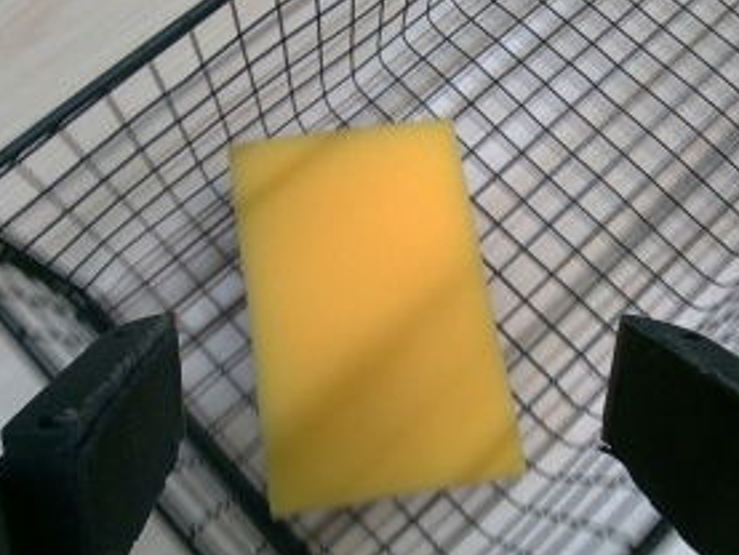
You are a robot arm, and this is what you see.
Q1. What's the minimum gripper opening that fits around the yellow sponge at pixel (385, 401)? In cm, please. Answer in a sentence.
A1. For the yellow sponge at pixel (385, 401), the width is 6.5 centimetres.

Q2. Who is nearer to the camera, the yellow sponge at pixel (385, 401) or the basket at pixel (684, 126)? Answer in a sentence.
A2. Looking at the yellow sponge at pixel (385, 401) and the basket at pixel (684, 126), the camera sits closer to the yellow sponge.

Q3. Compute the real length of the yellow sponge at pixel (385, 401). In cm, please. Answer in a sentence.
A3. Taking its longest dimension, the yellow sponge at pixel (385, 401) measures about 10.0 centimetres.

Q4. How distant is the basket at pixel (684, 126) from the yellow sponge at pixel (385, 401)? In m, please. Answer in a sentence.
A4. The distance from the yellow sponge at pixel (385, 401) to the basket at pixel (684, 126) is 0.158 metres.

